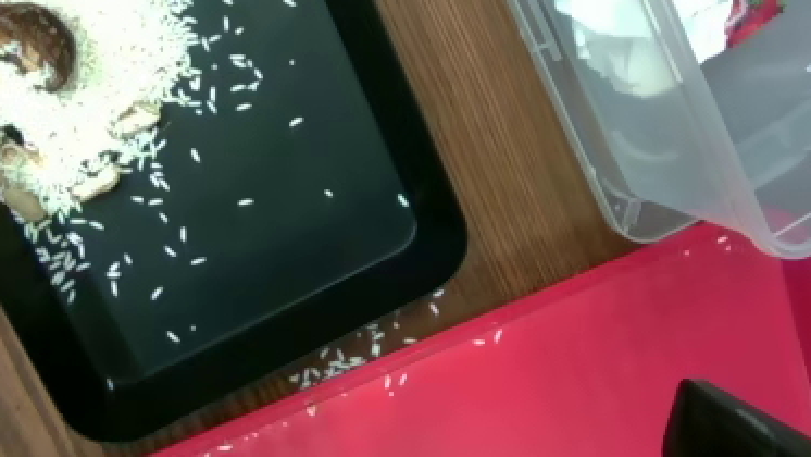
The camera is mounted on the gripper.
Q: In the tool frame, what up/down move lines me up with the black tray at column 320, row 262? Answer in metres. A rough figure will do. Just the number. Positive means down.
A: 0.12
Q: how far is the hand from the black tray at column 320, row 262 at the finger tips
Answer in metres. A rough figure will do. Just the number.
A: 0.25
